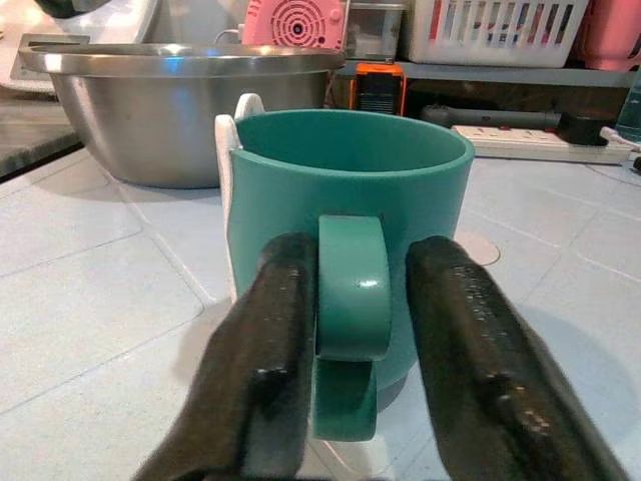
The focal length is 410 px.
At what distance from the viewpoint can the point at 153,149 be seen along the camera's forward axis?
1.015ft

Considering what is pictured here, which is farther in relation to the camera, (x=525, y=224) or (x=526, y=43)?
(x=526, y=43)

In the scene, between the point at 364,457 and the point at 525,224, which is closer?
the point at 364,457

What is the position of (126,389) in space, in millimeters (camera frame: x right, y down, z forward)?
(-67, 53, 139)

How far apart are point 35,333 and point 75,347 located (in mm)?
22

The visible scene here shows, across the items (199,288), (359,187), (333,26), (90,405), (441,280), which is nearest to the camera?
(441,280)

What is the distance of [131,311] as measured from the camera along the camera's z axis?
18.0cm

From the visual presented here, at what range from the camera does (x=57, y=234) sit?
24.9cm

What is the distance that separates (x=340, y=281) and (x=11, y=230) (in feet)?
0.857

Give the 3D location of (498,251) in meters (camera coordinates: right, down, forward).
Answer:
(0.107, 0.010, 0.247)

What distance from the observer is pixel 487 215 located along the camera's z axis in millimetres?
296

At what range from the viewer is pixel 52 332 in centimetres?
16.6

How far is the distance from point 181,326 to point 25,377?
0.055m

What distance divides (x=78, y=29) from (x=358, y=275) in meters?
0.781

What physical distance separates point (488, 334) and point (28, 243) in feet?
0.876

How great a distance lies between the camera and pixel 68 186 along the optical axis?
33.0 centimetres

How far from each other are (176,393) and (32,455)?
0.041m

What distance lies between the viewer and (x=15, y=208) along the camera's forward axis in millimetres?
287

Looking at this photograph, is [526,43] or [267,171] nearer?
[267,171]

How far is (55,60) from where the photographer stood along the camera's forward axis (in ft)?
0.910

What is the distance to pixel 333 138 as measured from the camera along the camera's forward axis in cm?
18.9

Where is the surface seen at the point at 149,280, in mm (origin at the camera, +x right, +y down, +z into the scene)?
(-87, 23, 204)

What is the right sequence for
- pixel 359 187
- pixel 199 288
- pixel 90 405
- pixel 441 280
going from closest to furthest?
pixel 441 280 → pixel 359 187 → pixel 90 405 → pixel 199 288
